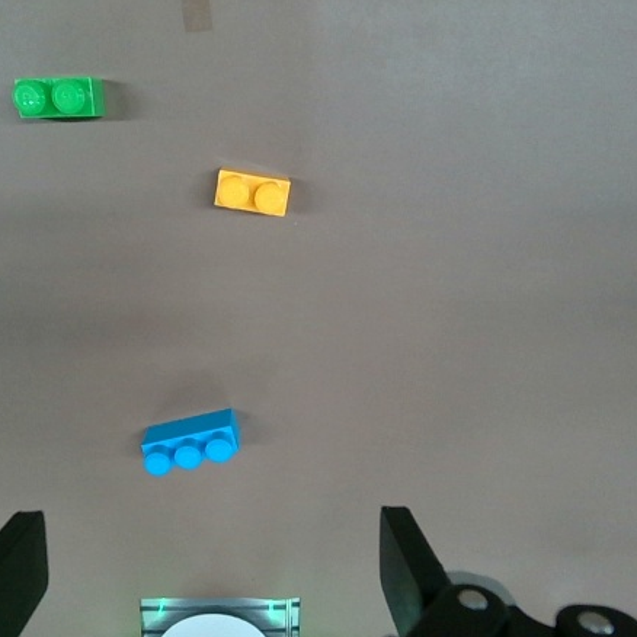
Should a gripper that must stay clear of the yellow block at (262, 194) avoid moving left from the green two-stud brick at (41, 96), as seen by the camera? no
Which way in the image would the green two-stud brick at (41, 96) need to slide to cover the yellow block at (262, 194), left or right? right
Turn the image a quarter turn anticlockwise: which of the green two-stud brick at (41, 96) or the yellow block at (262, 194) is then nearer the right-hand edge? the yellow block
With scissors working up from the picture's bottom, which of the yellow block at (262, 194) or the green two-stud brick at (41, 96) do they reach first? the yellow block
